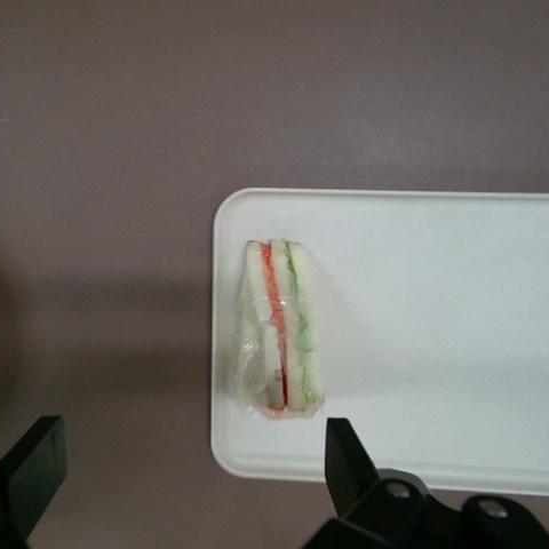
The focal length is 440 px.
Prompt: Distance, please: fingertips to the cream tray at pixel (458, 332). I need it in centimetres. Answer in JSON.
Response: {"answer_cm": 30.3}

